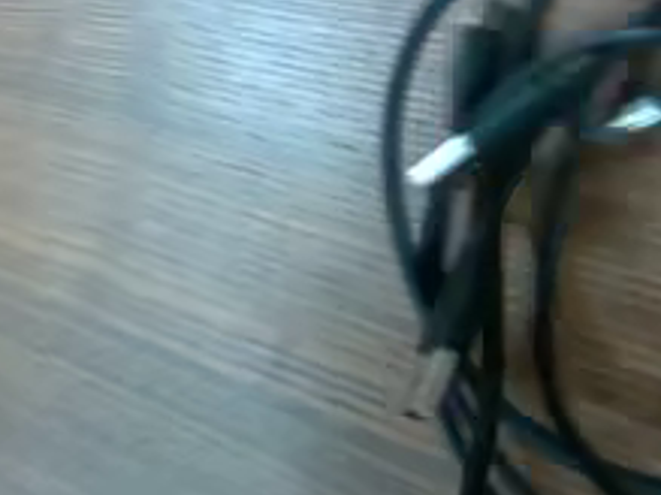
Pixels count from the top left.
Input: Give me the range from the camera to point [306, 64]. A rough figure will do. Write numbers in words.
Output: two hundred thirty-four millimetres
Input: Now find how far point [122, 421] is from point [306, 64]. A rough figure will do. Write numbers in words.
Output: one hundred one millimetres
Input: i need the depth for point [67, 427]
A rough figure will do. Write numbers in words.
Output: two hundred fifty-seven millimetres
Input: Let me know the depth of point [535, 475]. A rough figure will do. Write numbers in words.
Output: one hundred ninety-eight millimetres
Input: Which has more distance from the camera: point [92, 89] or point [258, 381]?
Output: point [92, 89]
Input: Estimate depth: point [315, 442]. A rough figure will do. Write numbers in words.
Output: two hundred twenty-two millimetres
